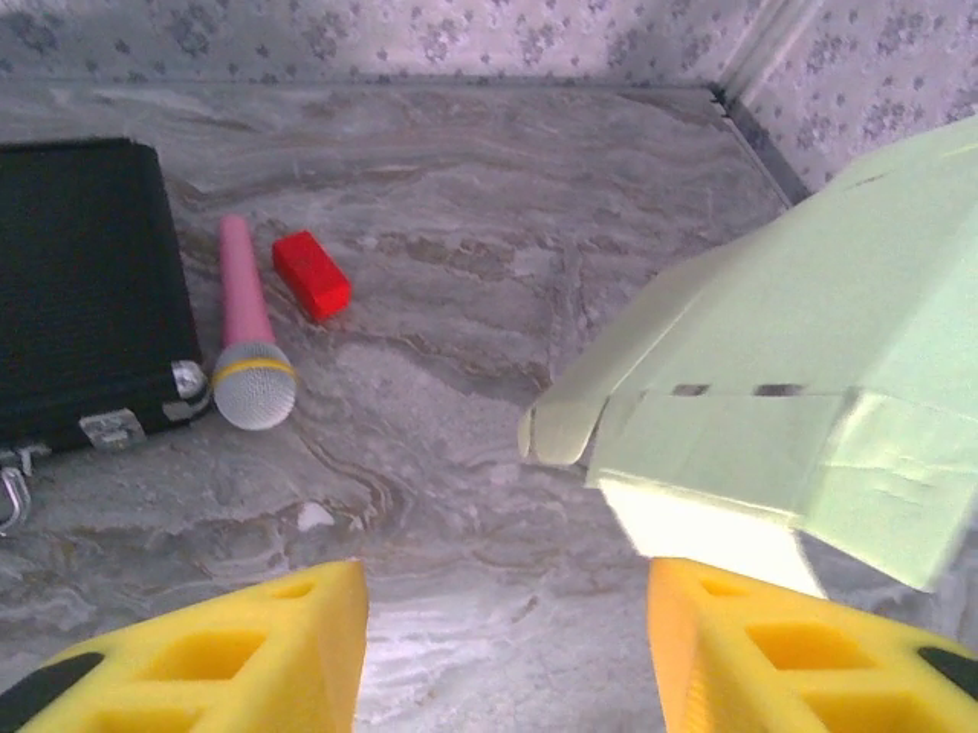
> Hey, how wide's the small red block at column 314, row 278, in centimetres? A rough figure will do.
4cm
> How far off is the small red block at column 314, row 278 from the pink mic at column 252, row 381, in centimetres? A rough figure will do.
10cm
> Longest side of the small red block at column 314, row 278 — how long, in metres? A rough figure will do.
0.07m
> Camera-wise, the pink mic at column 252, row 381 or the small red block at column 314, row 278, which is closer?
the pink mic
